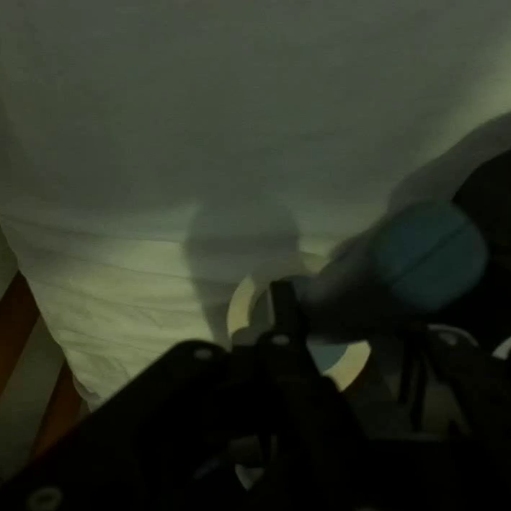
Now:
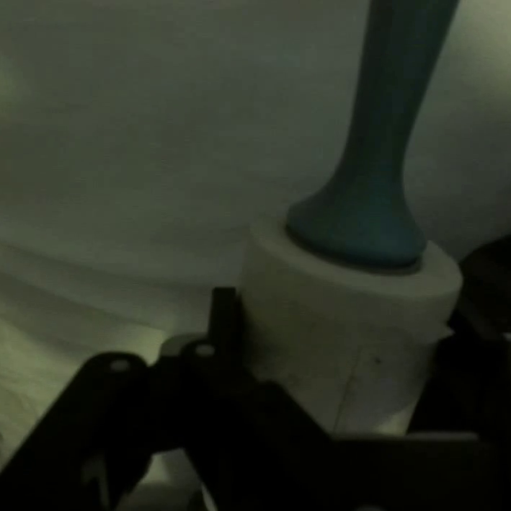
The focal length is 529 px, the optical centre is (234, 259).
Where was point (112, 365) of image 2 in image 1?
on the gripper
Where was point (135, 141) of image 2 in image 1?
[179, 126]
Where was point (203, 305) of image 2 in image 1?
[257, 258]
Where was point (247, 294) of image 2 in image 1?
moved
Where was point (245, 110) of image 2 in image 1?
[271, 84]
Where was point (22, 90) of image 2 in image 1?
[75, 99]
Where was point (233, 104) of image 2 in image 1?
[260, 80]
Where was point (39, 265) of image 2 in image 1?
[111, 246]
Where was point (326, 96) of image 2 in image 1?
[340, 59]
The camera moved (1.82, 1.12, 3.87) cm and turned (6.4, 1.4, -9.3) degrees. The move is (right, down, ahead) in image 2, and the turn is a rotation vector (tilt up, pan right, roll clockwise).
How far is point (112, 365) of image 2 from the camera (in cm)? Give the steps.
In image 1: it moves with the camera, so can't triangulate
Estimated depth ≈ 11.3 cm
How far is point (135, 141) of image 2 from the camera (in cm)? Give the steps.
In image 1: (179, 126)
Lens distortion: small
Corrected for the turn = (179, 126) rotated by (-6.4, -1.4, 9.3) degrees = (184, 179)
Disparity in x = 184 − 135 = 49 px
Pixels from centre = 184 − 234 = -50 px
Depth = (focal length × move right − pixels from centre × move ahead) / disparity = (529 × 1.82 − (-50) × 3.87) / 49 = (962.78 − (-193.5)) / 49 = 1156.28 / 49 = 23.6 cm
